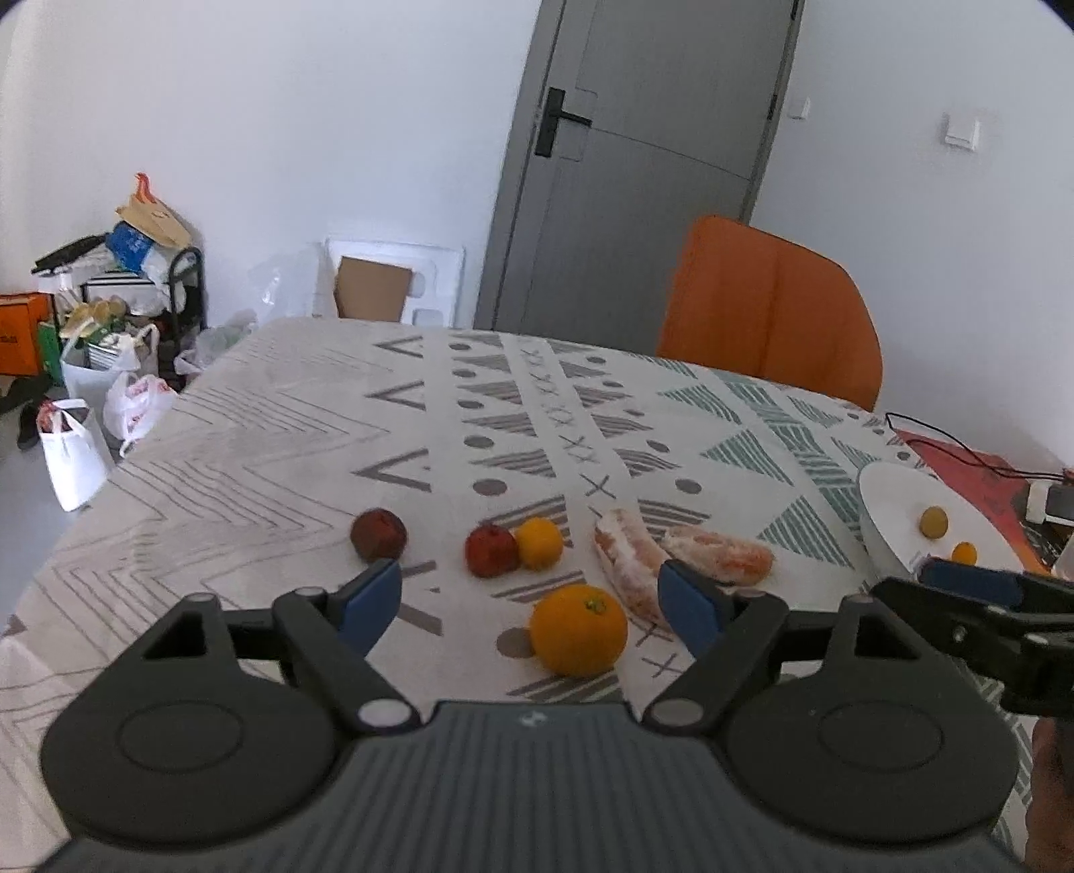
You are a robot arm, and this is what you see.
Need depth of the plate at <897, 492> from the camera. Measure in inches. 12.9 in
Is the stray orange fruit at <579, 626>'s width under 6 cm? yes
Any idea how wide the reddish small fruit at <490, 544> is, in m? 0.024 m
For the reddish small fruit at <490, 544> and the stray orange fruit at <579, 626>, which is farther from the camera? the reddish small fruit
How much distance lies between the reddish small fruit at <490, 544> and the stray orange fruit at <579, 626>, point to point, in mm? 60 mm
